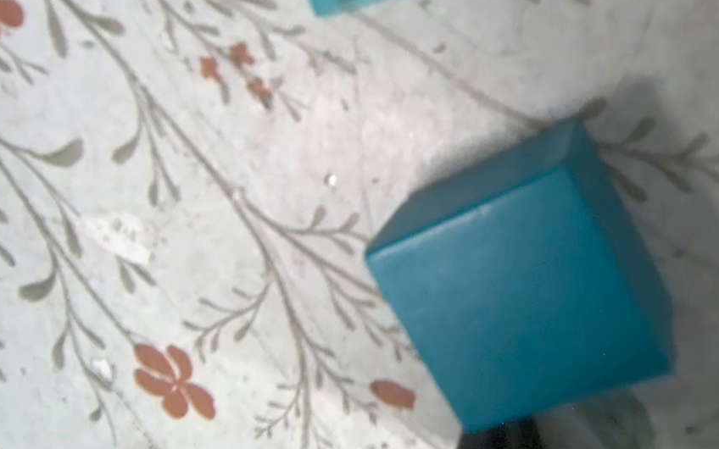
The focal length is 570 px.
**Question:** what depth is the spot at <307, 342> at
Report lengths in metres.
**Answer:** 0.111 metres

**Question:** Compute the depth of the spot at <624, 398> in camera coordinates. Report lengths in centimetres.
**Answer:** 8.6 centimetres

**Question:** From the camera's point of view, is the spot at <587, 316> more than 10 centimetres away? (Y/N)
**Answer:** N

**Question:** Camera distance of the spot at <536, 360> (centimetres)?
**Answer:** 7.2 centimetres

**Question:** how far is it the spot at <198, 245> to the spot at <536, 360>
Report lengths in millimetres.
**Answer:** 64 millimetres

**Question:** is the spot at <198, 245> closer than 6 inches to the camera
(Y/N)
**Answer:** Y

